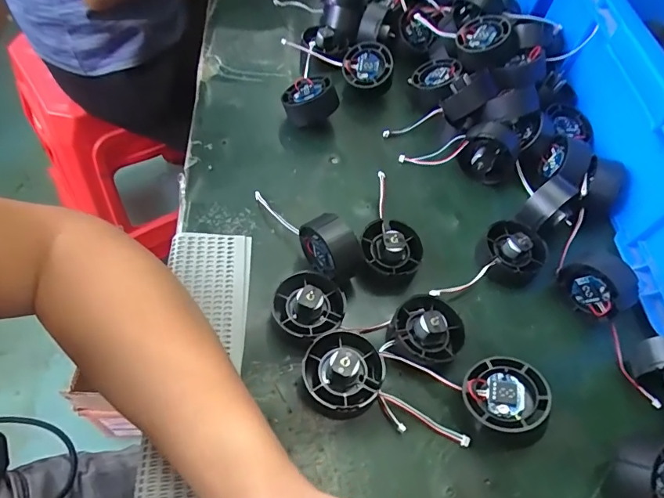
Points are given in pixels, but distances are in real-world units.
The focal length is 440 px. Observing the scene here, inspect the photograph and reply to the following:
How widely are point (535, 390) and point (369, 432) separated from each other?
0.111 m

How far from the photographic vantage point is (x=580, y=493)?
0.293m

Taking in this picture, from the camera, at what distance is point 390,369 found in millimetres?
317

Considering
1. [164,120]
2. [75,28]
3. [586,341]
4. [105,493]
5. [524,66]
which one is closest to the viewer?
[586,341]

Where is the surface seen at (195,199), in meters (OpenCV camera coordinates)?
(-0.119, -0.043, 0.385)

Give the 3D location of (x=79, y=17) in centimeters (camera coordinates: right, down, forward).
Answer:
(-34.2, -31.3, 60.0)

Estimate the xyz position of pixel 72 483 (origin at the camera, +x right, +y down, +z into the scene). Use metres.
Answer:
(-0.240, 0.217, 0.411)

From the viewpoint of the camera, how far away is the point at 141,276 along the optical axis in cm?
27.7

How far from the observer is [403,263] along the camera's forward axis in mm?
359

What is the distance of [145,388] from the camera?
239mm

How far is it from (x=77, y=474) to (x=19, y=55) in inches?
31.79

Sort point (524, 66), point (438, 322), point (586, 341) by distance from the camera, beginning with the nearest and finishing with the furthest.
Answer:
1. point (438, 322)
2. point (586, 341)
3. point (524, 66)

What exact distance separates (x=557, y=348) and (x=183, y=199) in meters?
0.333

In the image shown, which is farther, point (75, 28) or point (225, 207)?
point (75, 28)

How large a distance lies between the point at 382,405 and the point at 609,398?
0.578 feet

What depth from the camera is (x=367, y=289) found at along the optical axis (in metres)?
0.354

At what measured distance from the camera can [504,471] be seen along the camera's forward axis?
29.1 centimetres

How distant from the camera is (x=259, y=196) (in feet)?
1.271

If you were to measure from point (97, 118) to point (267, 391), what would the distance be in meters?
0.668

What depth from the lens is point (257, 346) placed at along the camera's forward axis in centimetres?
32.0

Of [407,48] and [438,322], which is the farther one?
[407,48]

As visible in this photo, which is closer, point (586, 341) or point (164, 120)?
point (586, 341)

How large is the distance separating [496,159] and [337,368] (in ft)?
0.844
